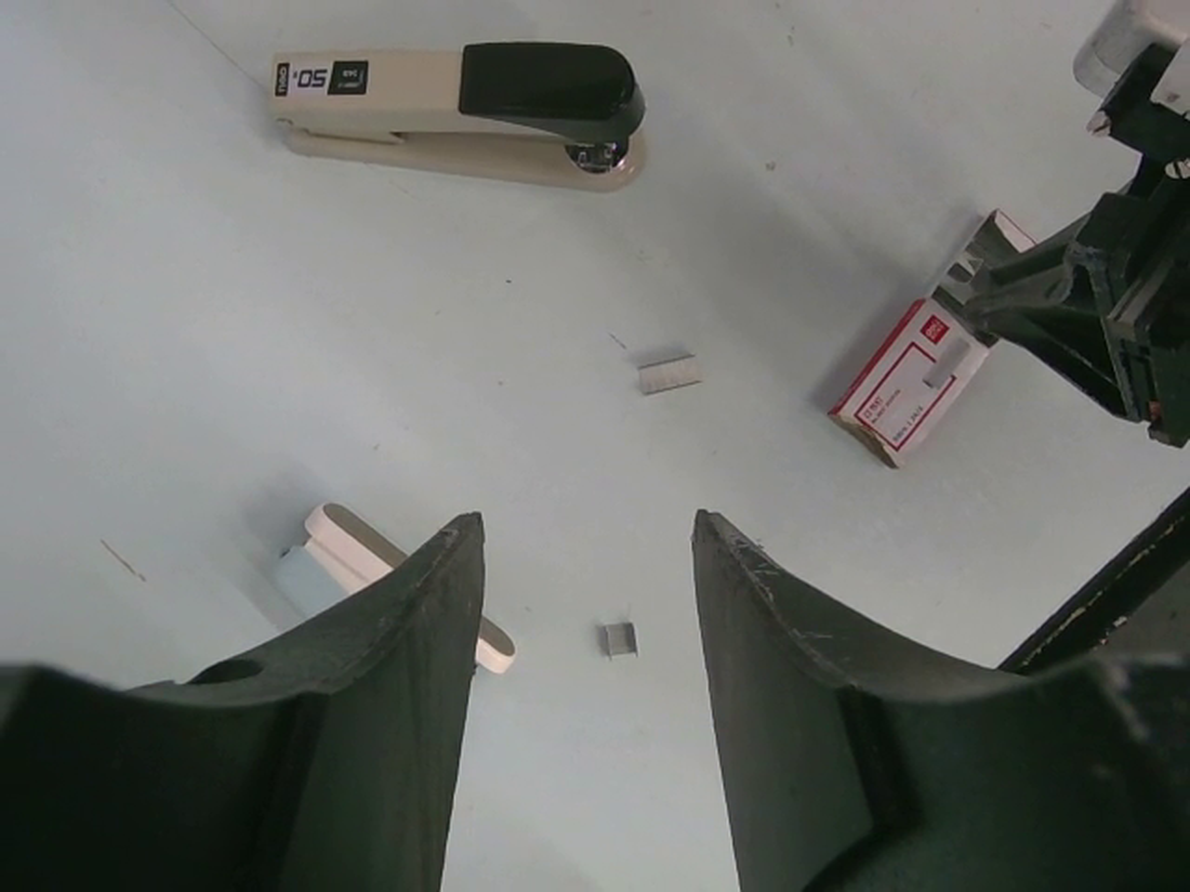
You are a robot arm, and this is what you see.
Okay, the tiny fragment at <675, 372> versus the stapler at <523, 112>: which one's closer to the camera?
The stapler.
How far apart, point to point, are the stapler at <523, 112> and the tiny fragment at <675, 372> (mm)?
124 mm.
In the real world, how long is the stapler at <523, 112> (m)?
0.145 m.
